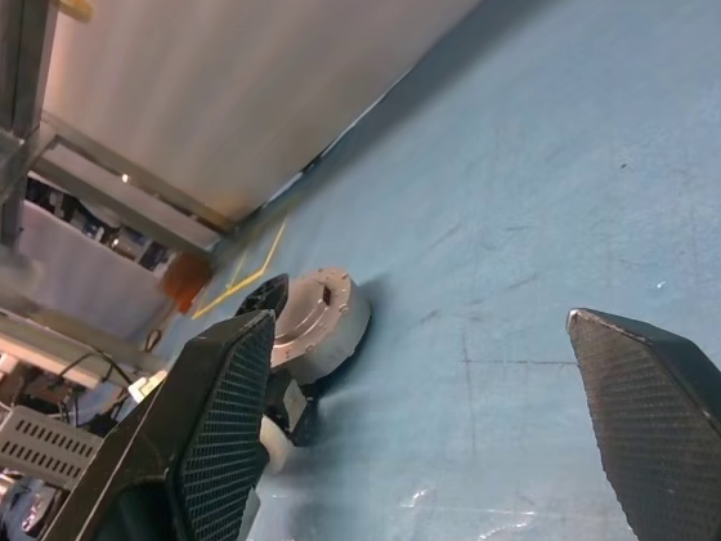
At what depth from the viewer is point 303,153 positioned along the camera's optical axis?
2.619 ft

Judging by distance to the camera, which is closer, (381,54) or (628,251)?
(628,251)

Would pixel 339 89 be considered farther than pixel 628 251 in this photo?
Yes

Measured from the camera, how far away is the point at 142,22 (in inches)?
26.49

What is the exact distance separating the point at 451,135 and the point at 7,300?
764 millimetres

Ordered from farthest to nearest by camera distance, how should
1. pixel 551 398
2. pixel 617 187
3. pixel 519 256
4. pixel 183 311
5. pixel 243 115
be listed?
pixel 183 311, pixel 243 115, pixel 519 256, pixel 617 187, pixel 551 398

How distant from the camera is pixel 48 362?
33.59 inches

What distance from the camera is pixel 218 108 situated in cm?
77.0

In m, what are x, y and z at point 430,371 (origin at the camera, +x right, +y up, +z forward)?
(0.039, -0.057, 0.282)

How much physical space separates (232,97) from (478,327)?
2.003 ft

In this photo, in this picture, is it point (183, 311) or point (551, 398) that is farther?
point (183, 311)

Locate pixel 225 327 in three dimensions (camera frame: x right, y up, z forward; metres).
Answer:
(-0.024, -0.010, 0.091)

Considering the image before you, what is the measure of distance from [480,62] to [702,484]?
0.448 m

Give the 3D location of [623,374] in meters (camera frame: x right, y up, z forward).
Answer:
(0.044, -0.017, 0.083)

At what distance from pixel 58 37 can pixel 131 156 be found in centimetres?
22.4

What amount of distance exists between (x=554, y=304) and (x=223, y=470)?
193mm

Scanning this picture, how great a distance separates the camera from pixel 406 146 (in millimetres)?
499

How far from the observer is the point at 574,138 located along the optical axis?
28.3 cm

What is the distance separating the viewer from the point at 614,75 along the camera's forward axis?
0.927ft

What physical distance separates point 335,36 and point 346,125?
0.455ft

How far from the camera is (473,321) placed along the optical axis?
0.275 meters

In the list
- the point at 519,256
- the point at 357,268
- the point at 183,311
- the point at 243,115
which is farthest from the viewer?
the point at 183,311

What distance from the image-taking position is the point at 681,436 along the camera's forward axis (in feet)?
0.224
